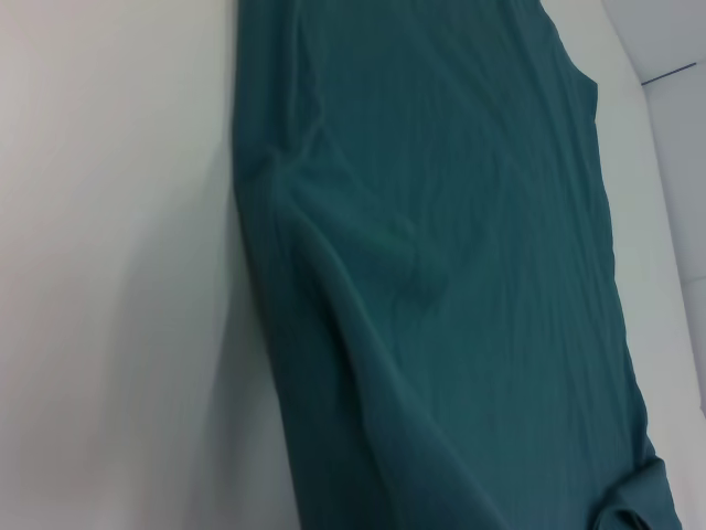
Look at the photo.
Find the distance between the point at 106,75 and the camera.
I'd estimate 20.3 centimeters.
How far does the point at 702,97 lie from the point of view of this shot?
Looks like 108.7 centimeters.
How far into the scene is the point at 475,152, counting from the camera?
43.4 centimeters.
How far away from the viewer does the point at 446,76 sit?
It's about 42.6 centimeters away.
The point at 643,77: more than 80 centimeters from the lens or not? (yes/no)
yes
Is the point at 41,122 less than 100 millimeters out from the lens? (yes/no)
no
